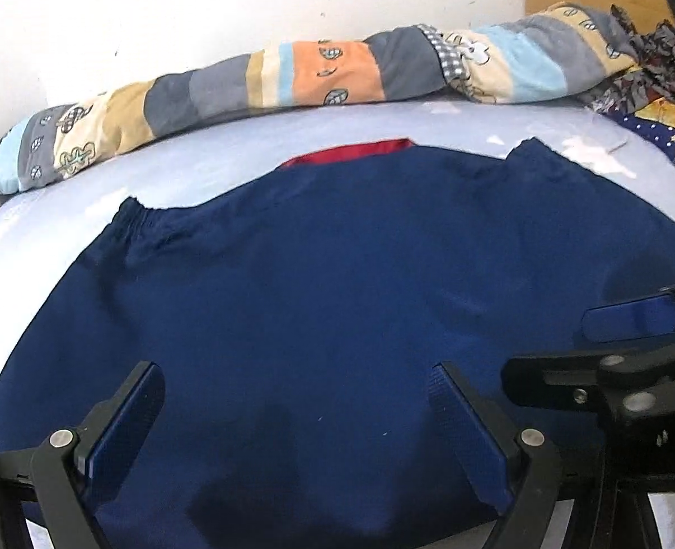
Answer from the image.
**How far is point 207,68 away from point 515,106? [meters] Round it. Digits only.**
0.63

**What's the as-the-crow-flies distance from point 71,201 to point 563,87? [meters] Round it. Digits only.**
1.00

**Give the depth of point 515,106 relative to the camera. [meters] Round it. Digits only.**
0.57

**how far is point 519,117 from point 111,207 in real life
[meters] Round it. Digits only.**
0.69

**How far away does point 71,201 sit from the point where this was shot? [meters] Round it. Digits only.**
0.48

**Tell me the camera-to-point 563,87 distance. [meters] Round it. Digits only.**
0.52

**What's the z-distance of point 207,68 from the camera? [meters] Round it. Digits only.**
0.58

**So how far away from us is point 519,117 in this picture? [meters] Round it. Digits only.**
0.51

